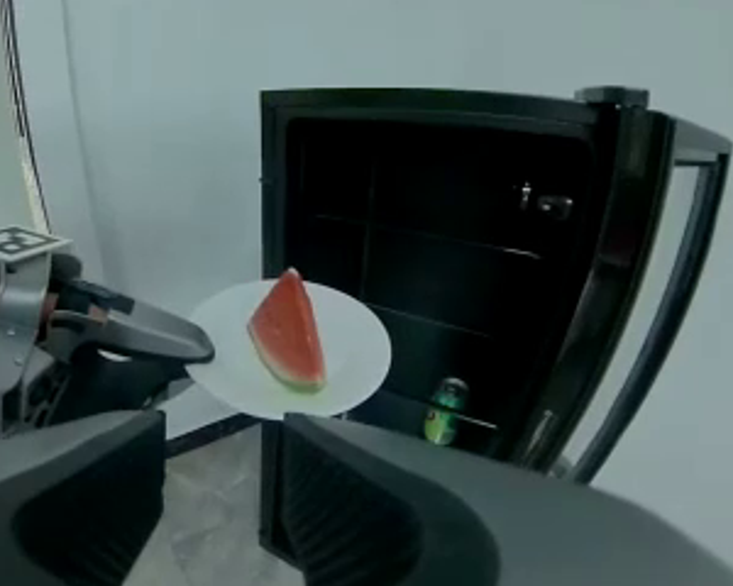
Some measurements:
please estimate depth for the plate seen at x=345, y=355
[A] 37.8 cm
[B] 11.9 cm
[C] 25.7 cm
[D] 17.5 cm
[C] 25.7 cm
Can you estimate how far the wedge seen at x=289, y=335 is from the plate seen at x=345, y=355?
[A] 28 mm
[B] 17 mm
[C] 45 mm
[C] 45 mm
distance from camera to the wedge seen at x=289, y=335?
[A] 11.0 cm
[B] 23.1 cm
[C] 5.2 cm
[B] 23.1 cm
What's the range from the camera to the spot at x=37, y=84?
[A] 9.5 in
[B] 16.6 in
[B] 16.6 in
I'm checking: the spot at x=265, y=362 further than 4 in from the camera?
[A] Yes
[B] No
[A] Yes
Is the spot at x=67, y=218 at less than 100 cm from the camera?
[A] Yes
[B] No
[A] Yes
